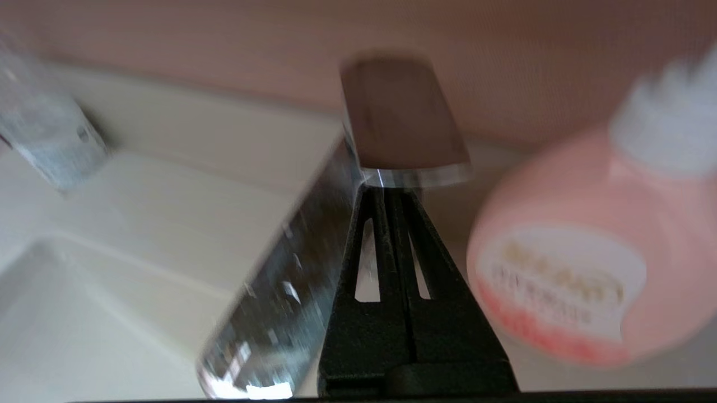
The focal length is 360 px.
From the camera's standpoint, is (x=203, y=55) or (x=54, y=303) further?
(x=54, y=303)

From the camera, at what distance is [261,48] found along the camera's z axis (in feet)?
0.806

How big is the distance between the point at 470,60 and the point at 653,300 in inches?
5.64

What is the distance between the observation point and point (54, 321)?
1.024 feet

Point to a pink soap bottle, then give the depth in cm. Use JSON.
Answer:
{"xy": [577, 251], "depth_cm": 14.0}

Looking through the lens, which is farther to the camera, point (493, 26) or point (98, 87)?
point (98, 87)

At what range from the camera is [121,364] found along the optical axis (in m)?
0.317

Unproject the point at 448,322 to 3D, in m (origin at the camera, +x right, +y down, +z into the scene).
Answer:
(0.018, 0.025, 0.075)

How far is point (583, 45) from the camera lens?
174 mm

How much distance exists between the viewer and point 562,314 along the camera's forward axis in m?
0.157

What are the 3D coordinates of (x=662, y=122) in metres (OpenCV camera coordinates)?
(0.095, -0.025, 0.113)

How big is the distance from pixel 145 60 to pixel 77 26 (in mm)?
61

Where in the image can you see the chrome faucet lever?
(403, 111)

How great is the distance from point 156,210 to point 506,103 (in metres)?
0.279

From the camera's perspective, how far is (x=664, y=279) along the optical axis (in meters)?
0.140

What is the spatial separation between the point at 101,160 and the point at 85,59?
0.090 m

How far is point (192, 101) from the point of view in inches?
11.48

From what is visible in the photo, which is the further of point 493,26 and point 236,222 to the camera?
point 236,222

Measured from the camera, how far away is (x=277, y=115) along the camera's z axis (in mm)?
273
